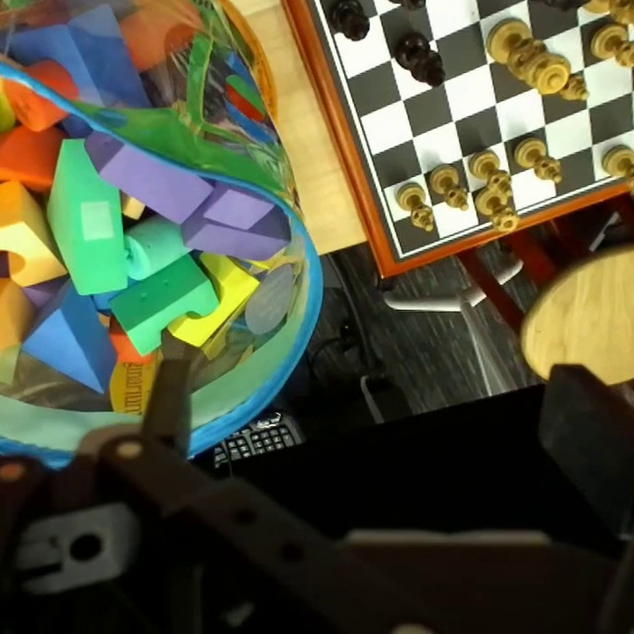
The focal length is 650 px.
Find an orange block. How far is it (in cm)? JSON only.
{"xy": [13, 155], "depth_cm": 41.6}
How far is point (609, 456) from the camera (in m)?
0.132
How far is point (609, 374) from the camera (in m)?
1.244
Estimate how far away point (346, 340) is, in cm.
192.4
